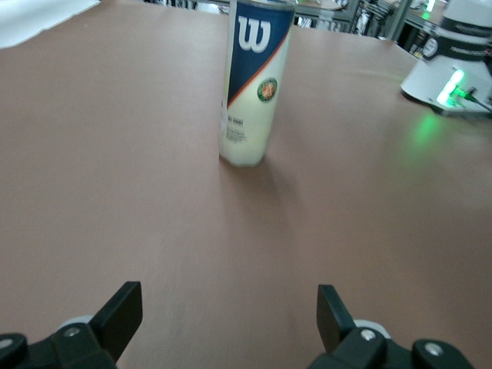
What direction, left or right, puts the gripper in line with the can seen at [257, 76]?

Confirmed: right.

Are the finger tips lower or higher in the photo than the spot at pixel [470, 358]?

The finger tips are higher in the photo.

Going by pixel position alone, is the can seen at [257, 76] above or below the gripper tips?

The can seen at [257, 76] appears above the gripper tips in the photo.

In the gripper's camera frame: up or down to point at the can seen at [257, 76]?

Go up to aim at the can seen at [257, 76].

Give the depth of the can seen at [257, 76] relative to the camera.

The camera is 13.4 inches from the can seen at [257, 76].

